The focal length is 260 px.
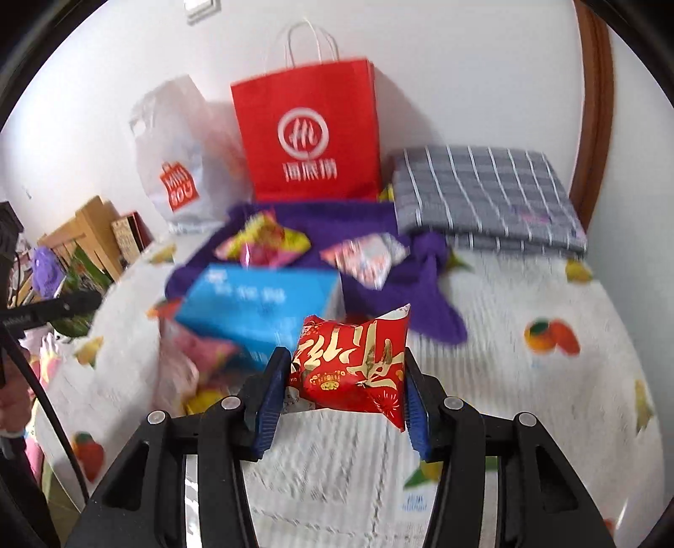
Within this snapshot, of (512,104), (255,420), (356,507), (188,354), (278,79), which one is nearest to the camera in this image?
(255,420)

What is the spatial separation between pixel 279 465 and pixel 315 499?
0.129ft

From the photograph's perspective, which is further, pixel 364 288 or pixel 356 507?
pixel 364 288

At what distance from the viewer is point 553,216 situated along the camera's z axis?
1.050ft

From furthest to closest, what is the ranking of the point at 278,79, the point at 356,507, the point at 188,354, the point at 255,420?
the point at 278,79 → the point at 188,354 → the point at 356,507 → the point at 255,420

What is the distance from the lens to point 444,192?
359mm

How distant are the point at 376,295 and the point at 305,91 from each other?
0.321m

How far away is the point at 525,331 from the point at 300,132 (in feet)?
1.361

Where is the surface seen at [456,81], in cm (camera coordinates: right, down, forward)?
(20.8, -37.6, 33.1)

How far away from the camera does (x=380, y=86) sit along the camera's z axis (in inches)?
14.55

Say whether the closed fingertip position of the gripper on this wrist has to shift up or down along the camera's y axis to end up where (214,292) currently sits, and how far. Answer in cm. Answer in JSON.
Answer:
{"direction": "up", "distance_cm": 3.1}

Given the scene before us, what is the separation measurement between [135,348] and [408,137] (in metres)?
0.573

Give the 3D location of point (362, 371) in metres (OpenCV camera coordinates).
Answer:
(0.008, 0.032, 0.094)

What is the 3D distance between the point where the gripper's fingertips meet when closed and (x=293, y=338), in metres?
0.068

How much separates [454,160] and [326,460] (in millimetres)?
493

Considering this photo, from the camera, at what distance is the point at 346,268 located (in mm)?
298

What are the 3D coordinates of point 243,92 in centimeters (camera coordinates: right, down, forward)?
(-16.2, -31.8, 31.3)

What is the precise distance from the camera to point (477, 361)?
0.694 ft

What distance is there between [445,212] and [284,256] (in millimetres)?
225

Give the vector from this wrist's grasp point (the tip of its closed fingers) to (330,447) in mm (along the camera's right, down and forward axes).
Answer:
(-10, 86, 42)

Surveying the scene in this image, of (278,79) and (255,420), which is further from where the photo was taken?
(278,79)

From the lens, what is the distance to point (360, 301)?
0.260 m

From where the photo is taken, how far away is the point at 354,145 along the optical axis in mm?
361

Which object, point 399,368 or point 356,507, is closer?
point 399,368

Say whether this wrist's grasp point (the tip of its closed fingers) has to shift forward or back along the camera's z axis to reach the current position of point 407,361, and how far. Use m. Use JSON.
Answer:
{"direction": "back", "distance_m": 0.027}

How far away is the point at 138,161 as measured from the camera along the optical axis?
1.211 ft

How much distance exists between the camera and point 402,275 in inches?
11.56
